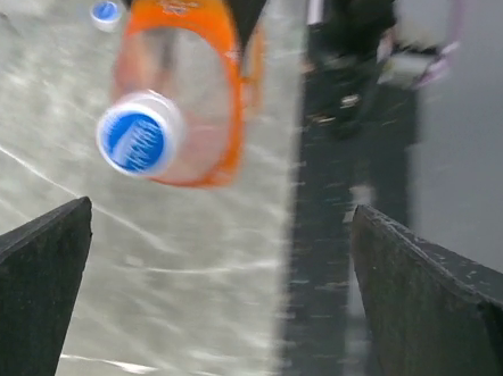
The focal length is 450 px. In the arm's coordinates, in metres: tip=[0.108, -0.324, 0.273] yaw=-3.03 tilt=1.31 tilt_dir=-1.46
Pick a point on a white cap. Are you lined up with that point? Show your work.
White cap: pixel (140, 132)
Where the gripper would land if it went straight down: (231, 306)
Error right in the picture ≈ -0.032 m
Error up in the picture ≈ 0.033 m
Picture right, in the arm's axes = (cos(yaw), sin(yaw)) = (cos(-3.03), sin(-3.03)) = (-0.994, -0.111)
Picture up, in the arm's axes = (-sin(yaw), cos(yaw)) = (0.111, -0.994)
Move = error right · picture right + error up · picture up = -0.032 · (-0.994, -0.111) + 0.033 · (0.111, -0.994) = (0.035, -0.029) m
New position = tip + move = (0.108, -0.324) + (0.035, -0.029) = (0.143, -0.353) m
Distance to move = √(0.035² + (-0.029)²) = 0.045 m
Lined up (within 0.02 m)? 0.045 ≥ 0.02, so no
